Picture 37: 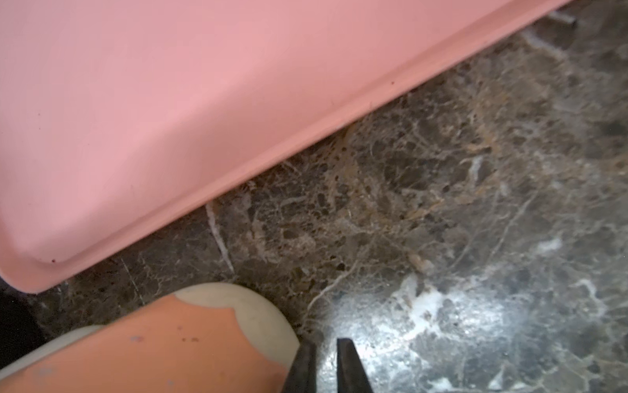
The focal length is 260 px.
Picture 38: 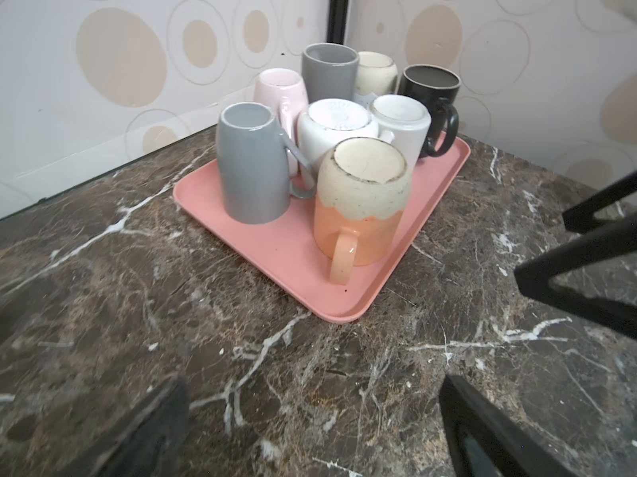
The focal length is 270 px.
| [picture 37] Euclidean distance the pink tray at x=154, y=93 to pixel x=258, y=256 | 3.7 inches |
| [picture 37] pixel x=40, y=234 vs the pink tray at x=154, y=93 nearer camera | the pink tray at x=154, y=93 |
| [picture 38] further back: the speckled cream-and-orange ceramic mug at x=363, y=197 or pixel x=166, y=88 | pixel x=166, y=88 |
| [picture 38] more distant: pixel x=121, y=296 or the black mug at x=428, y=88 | the black mug at x=428, y=88 |
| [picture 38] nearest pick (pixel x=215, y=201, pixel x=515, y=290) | pixel x=515, y=290 |
